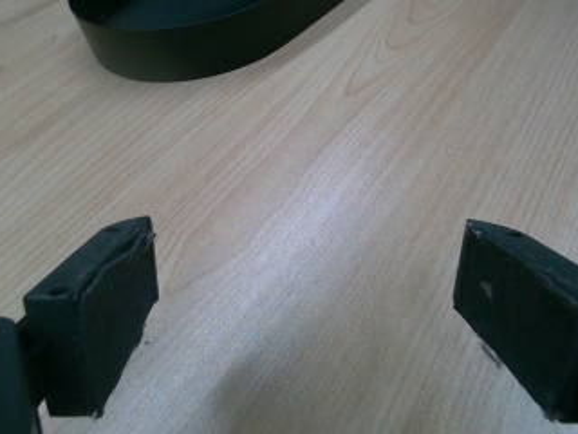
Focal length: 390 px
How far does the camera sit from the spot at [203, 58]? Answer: 21.0 centimeters
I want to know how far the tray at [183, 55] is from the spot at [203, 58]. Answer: 1.1 centimeters
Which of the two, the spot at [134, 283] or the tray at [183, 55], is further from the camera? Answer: the tray at [183, 55]
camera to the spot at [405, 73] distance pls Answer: 20.2 centimeters
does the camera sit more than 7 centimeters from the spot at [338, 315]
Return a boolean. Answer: true
